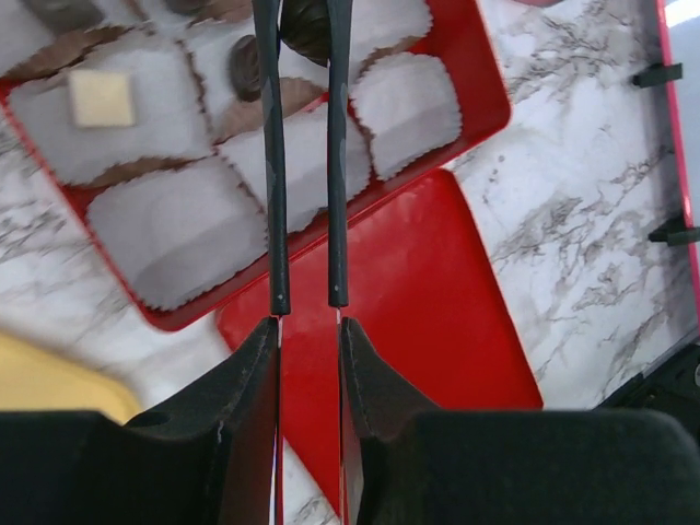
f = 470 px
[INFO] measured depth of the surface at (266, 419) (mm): 90
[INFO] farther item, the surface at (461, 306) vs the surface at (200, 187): surface at (461, 306)
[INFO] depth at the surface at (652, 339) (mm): 504
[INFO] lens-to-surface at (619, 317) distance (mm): 475
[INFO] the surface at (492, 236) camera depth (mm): 388
